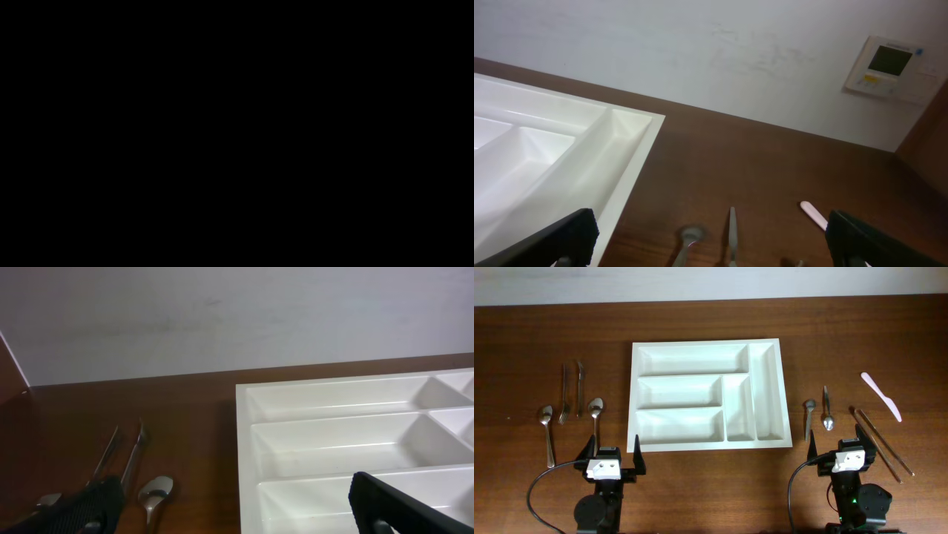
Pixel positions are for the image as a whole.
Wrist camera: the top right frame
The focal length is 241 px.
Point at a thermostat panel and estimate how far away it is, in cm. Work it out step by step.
Pixel: (889, 66)
Opposite edges: (878, 96), (891, 40)
Size in the image = sqrt((891 - 878)^2 + (96 - 40)^2) = 57 px
Real size: about 13.0 cm
Depth = focal length * real size / size in the image = 241 * 13.0 / 57 = 55.0 cm
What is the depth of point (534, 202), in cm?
24.3
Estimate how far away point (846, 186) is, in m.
0.460
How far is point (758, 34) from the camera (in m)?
0.550
